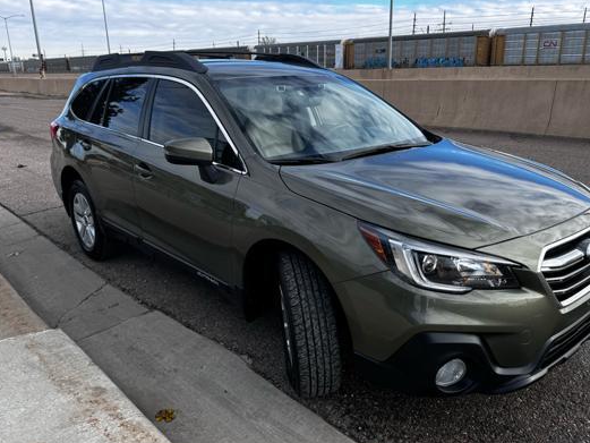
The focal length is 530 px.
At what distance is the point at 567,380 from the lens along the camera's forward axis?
9.29 ft

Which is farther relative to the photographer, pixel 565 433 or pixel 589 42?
pixel 589 42

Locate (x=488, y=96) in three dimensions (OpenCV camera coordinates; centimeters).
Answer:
(452, -290, 1225)

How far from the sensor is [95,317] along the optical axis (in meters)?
3.91

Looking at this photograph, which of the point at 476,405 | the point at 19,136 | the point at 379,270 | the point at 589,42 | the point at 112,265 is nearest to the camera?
the point at 379,270

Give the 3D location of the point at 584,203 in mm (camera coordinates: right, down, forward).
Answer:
(1527, -96, 2732)

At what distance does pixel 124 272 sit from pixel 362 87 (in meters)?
2.59

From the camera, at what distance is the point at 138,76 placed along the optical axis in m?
4.10

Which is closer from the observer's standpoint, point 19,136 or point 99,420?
point 99,420

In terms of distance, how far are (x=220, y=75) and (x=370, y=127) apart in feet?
3.44

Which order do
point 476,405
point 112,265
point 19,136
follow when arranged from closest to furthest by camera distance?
point 476,405 → point 112,265 → point 19,136

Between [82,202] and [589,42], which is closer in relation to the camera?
[82,202]

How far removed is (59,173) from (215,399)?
3.37 metres

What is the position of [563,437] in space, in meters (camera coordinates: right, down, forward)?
(1.26, 1.02, 2.41)

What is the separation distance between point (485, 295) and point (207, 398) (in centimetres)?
158

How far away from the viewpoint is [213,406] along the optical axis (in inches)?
109

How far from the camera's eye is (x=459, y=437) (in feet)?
8.11

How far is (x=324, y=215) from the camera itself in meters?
2.46

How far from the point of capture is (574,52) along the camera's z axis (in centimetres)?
2821

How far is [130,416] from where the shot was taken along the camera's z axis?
2601mm

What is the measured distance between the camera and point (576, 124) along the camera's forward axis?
1079cm

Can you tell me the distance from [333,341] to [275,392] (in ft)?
1.88

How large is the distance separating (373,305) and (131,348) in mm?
1874
